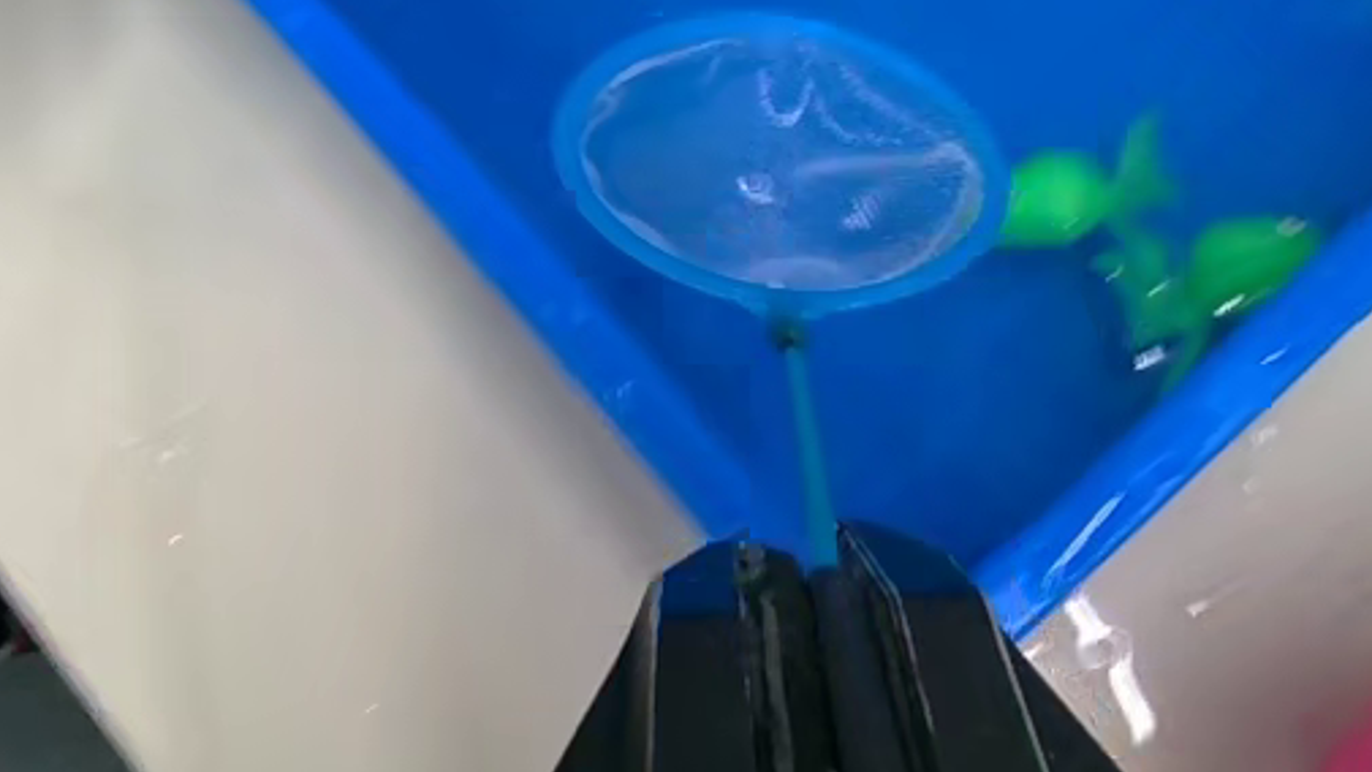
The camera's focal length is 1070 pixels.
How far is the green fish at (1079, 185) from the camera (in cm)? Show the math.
Actual size ≈ 1.6 cm
Edge pixels: (1068, 152), (1094, 227)
Apparent size = √((1094 − 1068)² + (227 − 152)²) = 79 px
Depth = focal length × actual size / apparent size = 1070 × 1.6 / 79 = 21.7 cm
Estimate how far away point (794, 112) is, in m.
0.191
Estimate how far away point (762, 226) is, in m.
0.182
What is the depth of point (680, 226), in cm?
18.0
